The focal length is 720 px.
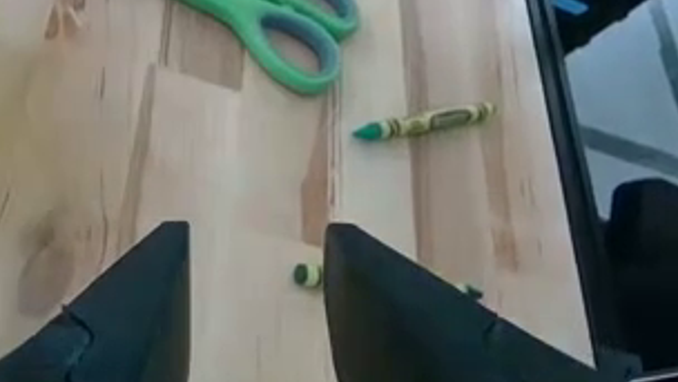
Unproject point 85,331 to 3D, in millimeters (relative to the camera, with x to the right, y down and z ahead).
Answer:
(-25, 14, 69)

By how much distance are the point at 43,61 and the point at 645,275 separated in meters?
0.64

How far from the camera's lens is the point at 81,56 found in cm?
27.9

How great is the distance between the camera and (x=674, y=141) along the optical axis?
2.30 metres

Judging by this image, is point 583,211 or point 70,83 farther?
point 583,211

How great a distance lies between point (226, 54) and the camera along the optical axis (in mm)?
321

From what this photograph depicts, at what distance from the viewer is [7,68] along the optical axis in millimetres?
259

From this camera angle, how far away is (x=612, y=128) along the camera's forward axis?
7.133 ft

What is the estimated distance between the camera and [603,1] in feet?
2.28

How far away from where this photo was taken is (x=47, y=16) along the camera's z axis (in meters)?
0.28

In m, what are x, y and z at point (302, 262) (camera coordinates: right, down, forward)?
(-0.016, 0.028, 0.297)

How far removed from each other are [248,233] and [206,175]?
2.9cm

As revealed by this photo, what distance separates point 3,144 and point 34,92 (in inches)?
1.02

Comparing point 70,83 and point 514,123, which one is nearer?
point 70,83

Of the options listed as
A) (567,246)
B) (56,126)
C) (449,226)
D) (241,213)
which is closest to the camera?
(56,126)

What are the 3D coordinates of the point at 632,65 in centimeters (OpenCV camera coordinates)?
(87.7, -38.8, 238.3)

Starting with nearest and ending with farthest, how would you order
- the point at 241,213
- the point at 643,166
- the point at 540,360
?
the point at 540,360 → the point at 241,213 → the point at 643,166

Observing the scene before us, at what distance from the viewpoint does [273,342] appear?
0.902 feet

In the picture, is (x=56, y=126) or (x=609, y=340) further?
(x=609, y=340)

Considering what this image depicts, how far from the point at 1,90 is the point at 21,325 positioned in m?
0.09

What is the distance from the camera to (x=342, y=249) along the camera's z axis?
0.10m

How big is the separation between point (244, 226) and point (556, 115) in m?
0.22

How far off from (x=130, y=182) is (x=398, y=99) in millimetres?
153
